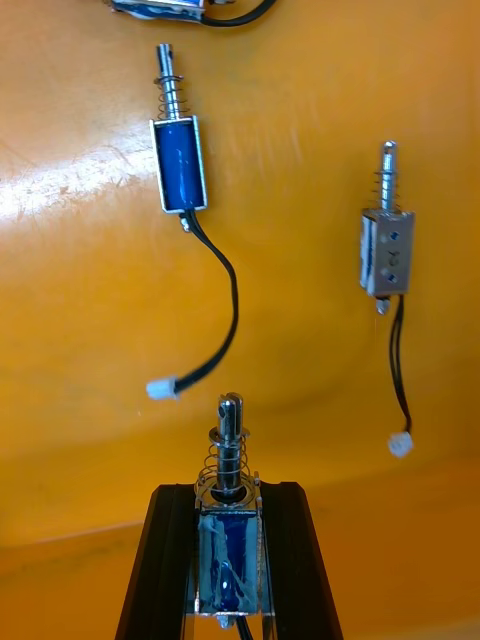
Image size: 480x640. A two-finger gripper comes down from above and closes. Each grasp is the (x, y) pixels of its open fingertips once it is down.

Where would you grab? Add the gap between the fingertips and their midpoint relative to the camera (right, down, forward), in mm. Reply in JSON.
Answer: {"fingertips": [[125, 154], [233, 149]], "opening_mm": 37, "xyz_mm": [-18, -55, 137]}

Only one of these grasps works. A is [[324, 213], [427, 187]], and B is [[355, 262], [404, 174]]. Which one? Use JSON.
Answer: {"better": "A", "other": "finger_hits_object"}

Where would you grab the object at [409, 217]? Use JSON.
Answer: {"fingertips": [[332, 221], [425, 217]]}

